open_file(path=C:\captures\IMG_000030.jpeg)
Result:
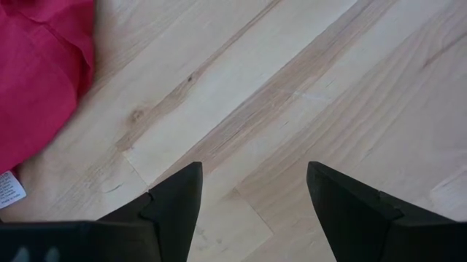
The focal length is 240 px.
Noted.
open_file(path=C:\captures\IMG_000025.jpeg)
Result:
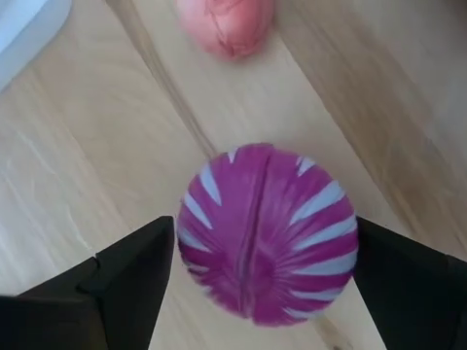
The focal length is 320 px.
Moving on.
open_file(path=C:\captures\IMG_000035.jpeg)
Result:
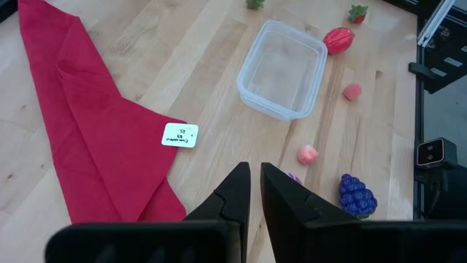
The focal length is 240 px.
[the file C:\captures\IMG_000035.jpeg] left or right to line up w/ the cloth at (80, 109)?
left

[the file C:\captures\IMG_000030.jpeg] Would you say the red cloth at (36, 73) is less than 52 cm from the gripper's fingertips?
yes

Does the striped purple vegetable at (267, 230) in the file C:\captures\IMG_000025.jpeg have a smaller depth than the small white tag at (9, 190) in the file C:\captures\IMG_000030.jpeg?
yes

